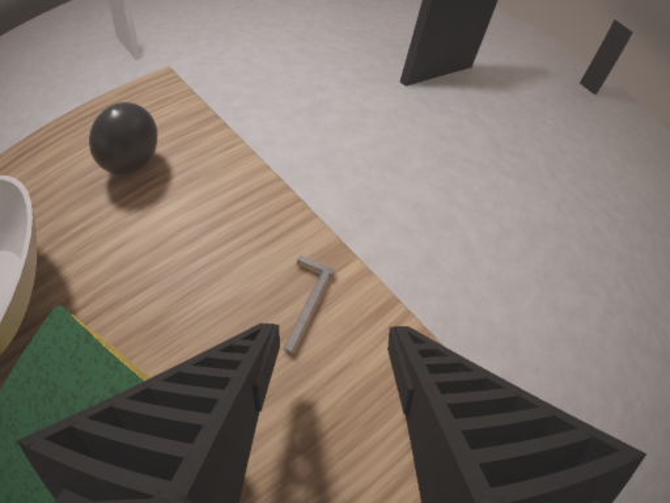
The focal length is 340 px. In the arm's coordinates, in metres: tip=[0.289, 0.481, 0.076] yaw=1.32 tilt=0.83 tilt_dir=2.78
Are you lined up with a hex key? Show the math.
Hex key: at (309, 303)
Spot straight below the gripper: (325, 360)
Error right in the image ≈ -0.008 m
Error up in the image ≈ 0.024 m
Image right, in the arm's axes = (cos(yaw), sin(yaw)) = (cos(1.32), sin(1.32)) = (0.248, 0.969)
Image up, in the arm's axes = (-sin(yaw), cos(yaw)) = (-0.969, 0.248)
Move = error right · image right + error up · image up = -0.008 · (0.248, 0.969) + 0.024 · (-0.969, 0.248) = (-0.025, -0.002) m
Target = tip + move = (0.289, 0.481) + (-0.025, -0.002) = (0.264, 0.479) m
Distance to move = √((-0.025)² + (-0.002)²) = 0.025 m
Lined up (within 0.02 m)? 0.025 ≥ 0.02, so no
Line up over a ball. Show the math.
Ball: at (123, 138)
Spot straight below the gripper: (325, 360)
Error right in the image ≈ -0.112 m
Error up in the image ≈ 0.092 m
Image right, in the arm's axes = (cos(yaw), sin(yaw)) = (cos(1.32), sin(1.32)) = (0.248, 0.969)
Image up, in the arm's axes = (-sin(yaw), cos(yaw)) = (-0.969, 0.248)
Move = error right · image right + error up · image up = -0.112 · (0.248, 0.969) + 0.092 · (-0.969, 0.248) = (-0.117, -0.086) m
Target = tip + move = (0.289, 0.481) + (-0.117, -0.086) = (0.172, 0.395) m
Distance to move = √((-0.117)² + (-0.086)²) = 0.145 m
Lined up already (within 0.02 m)? 0.145 ≥ 0.02, so no
